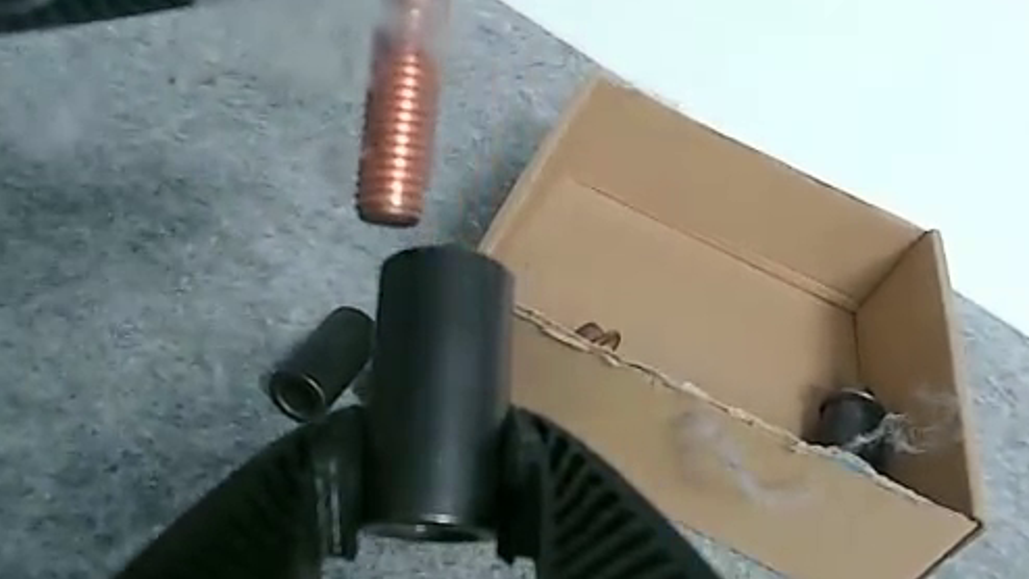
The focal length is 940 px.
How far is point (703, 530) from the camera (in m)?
0.275
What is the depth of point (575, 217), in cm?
37.7
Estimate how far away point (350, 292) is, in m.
0.304
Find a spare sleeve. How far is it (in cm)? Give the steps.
Pixel: (317, 361)
Endpoints: (302, 342), (347, 386)
Span in pixels = √((347 - 302)² + (386 - 342)²) = 63 px
Actual span ≈ 1.8 cm
Depth = focal length · actual span / span in pixels = 940 · 1.8 / 63 = 26.9 cm
